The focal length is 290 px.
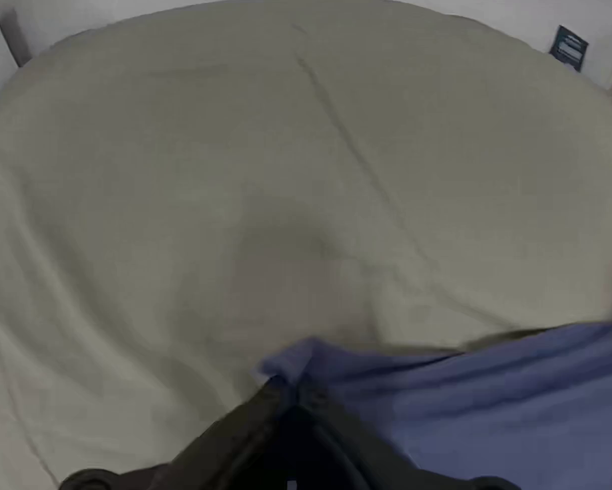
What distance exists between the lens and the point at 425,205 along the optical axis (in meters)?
0.17

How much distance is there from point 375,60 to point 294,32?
135 millimetres

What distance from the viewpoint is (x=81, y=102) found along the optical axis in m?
0.24

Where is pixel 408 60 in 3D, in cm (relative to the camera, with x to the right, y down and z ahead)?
(12.5, -22.5, 28.7)

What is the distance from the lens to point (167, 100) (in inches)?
8.81

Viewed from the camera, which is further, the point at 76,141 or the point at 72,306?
the point at 76,141

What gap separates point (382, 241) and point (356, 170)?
0.05 meters

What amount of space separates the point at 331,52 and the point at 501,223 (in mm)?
257

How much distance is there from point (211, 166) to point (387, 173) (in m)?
0.11

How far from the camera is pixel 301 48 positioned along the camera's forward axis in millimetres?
286

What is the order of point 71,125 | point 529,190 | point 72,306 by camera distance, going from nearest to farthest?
1. point 72,306
2. point 529,190
3. point 71,125

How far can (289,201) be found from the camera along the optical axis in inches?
6.41

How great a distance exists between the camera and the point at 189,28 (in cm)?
36.8

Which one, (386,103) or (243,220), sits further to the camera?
(386,103)

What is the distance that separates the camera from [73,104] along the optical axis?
0.802 ft

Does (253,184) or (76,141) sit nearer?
(253,184)

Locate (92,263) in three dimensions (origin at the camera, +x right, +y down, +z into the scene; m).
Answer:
(-0.129, 0.009, 0.140)

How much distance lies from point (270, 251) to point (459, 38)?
1.818ft

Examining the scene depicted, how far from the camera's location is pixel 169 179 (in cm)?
17.0

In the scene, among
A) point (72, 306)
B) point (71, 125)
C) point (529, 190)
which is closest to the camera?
point (72, 306)

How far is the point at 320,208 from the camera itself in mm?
161

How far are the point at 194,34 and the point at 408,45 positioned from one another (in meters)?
0.32

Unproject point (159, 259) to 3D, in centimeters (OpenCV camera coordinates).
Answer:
(-8.0, 0.7, 14.2)
